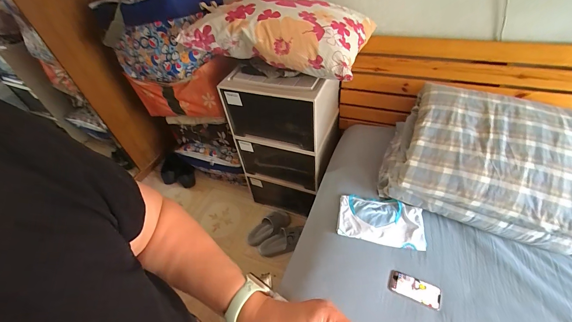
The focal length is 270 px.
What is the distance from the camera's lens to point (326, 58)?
91.7 centimetres

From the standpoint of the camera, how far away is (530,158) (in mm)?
826

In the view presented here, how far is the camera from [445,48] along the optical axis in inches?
44.61

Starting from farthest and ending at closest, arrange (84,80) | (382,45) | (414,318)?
(84,80)
(382,45)
(414,318)

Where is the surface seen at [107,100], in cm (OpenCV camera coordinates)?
(-99.5, -33.5, 149.9)

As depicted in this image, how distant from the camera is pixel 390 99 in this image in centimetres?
127.5

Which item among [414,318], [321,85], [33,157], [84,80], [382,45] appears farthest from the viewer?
[84,80]

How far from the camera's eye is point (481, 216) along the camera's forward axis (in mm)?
909

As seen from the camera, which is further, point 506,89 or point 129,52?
point 129,52

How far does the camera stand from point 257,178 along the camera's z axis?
148.1cm

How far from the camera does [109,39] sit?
1.272 meters

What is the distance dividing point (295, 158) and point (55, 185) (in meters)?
1.087

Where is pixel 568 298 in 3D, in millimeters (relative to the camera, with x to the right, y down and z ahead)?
(823, 399, 786)

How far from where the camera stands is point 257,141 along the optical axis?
125.3 cm

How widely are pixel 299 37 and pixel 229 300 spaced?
2.761ft

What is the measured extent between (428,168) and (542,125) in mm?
389

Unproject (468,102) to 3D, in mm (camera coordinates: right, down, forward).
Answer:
(661, -212, 974)

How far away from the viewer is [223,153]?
1587mm

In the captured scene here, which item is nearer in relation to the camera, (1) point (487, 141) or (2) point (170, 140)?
(1) point (487, 141)

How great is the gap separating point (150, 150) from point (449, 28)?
173.0cm

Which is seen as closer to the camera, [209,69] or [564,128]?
[564,128]

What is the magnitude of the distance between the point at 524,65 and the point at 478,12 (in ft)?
0.946

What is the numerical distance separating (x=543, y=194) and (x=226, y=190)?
1.454 metres
